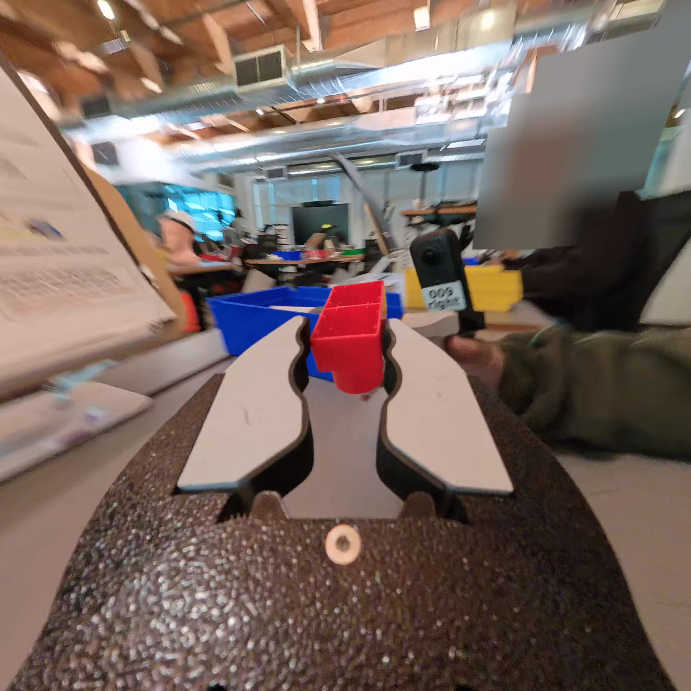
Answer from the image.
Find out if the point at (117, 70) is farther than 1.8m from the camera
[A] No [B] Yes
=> B
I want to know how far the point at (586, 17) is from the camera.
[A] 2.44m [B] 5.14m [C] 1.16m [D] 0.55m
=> A
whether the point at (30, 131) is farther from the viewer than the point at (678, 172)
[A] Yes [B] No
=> B
